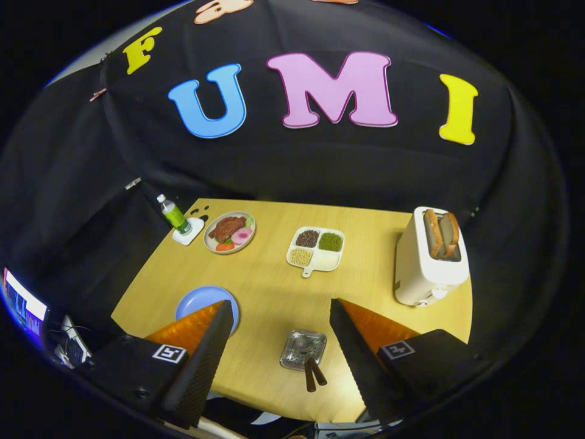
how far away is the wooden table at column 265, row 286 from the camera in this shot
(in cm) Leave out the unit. 52.0
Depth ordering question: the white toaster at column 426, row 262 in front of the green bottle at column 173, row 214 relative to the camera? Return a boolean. True
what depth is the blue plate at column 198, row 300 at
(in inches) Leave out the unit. 19.5
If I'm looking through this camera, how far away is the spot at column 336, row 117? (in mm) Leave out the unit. 516
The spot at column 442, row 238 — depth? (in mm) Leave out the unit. 336
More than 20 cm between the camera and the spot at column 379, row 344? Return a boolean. False
